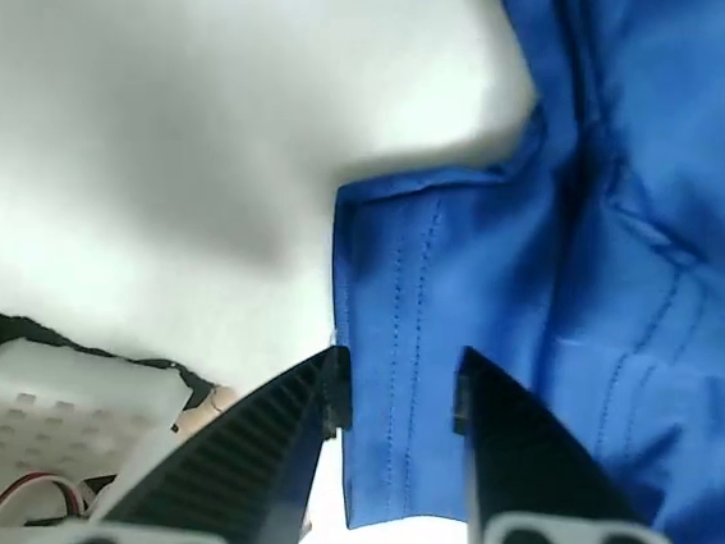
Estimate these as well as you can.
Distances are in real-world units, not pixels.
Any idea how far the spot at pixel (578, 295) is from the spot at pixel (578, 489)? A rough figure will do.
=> 51 mm
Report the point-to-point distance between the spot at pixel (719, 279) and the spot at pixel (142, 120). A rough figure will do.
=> 127 mm
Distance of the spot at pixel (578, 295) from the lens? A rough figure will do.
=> 125 mm
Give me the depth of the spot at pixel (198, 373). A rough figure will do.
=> 160 mm
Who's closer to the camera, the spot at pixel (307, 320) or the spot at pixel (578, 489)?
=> the spot at pixel (578, 489)
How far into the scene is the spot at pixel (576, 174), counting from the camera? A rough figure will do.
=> 117 mm
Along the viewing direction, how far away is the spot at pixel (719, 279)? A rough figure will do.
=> 120 mm
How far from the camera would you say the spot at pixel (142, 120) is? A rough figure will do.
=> 125 mm
